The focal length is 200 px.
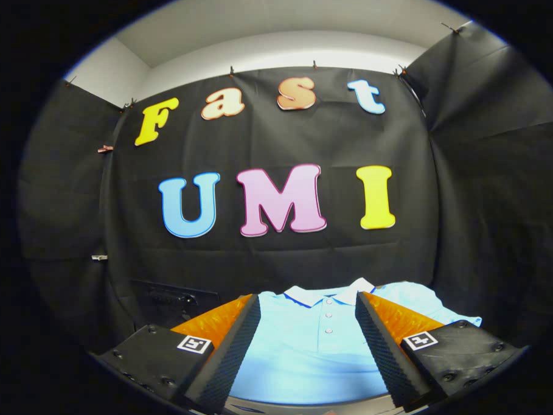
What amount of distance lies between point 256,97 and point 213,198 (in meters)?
0.618

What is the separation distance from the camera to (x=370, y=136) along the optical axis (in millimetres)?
804

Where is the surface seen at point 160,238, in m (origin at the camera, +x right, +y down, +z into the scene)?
(-0.571, 0.163, 0.848)

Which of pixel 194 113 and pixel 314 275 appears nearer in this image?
pixel 314 275

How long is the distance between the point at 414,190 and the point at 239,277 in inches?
35.67

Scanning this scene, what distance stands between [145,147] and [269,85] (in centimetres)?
77.9

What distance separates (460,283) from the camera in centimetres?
54.0

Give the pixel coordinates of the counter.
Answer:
(303, 409)

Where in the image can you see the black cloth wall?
(497, 185)

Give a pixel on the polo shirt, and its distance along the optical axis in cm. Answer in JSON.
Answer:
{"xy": [315, 344], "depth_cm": 19.4}

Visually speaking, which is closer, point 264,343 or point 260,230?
point 264,343

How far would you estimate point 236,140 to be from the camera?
0.868m

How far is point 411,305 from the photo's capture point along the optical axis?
215 millimetres

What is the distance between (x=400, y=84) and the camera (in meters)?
0.787

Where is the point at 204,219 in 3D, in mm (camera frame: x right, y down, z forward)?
(-323, 58, 845)

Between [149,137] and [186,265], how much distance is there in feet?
2.693

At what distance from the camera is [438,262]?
27.33 inches

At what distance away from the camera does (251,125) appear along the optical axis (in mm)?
869

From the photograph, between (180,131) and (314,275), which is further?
(180,131)

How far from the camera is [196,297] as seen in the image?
0.455 metres
